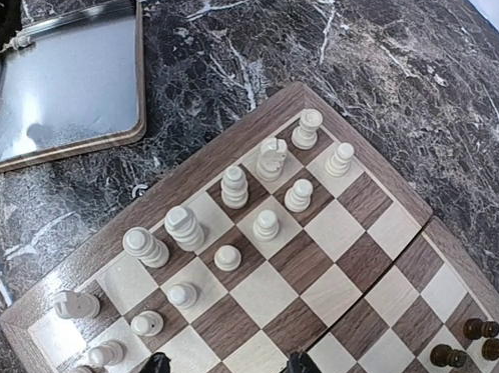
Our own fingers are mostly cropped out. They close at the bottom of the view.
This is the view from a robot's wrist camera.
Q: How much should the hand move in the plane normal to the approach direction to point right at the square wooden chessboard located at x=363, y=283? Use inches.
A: Move 3.3 in to the right and 2.0 in down.
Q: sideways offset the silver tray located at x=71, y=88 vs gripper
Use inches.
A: That's 5.7 in to the left.
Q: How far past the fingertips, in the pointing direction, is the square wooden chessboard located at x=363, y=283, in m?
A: 0.096 m ahead.
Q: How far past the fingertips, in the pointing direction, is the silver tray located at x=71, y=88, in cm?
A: Estimated 23.3 cm.
